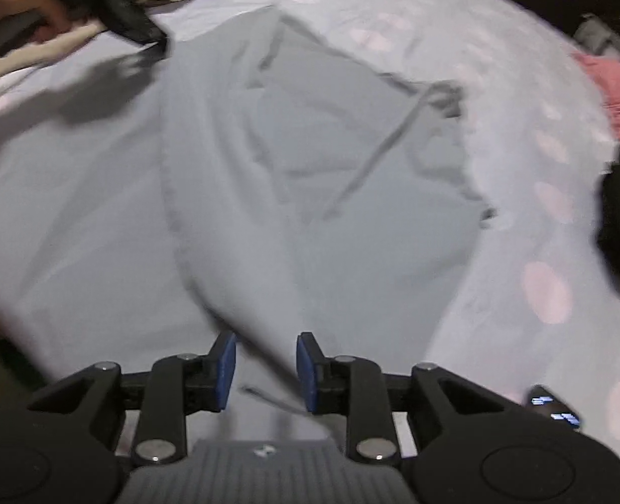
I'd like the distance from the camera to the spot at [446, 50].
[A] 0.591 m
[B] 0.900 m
[A]
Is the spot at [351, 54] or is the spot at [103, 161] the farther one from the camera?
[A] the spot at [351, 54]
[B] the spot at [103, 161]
[A]
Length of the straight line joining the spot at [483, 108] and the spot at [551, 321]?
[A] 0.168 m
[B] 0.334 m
[B]
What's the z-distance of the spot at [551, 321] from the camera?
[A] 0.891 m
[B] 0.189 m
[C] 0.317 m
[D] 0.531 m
[C]
